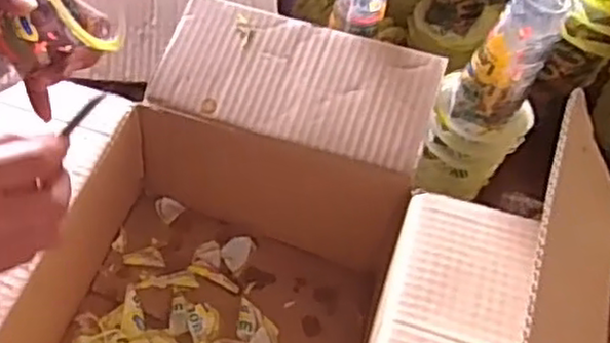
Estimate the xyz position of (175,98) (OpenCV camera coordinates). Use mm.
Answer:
(-112, -62, 603)

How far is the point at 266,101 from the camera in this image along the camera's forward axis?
0.607 m

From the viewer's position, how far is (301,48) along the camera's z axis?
0.630 m

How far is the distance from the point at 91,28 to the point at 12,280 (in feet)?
0.615

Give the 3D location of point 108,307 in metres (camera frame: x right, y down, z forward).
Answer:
(-0.173, 0.120, 0.612)

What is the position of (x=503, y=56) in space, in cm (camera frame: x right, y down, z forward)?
(13.7, -8.3, 55.9)

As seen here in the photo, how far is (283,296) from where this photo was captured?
0.656m

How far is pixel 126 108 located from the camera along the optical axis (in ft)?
1.944

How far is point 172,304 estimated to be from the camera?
0.620 meters

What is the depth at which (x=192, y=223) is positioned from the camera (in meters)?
0.682

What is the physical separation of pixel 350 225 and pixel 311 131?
0.123 m

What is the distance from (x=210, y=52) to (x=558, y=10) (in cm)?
26.6

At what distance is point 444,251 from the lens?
55.4 cm

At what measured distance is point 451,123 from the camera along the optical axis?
0.616 meters

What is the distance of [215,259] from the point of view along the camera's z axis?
0.655 m
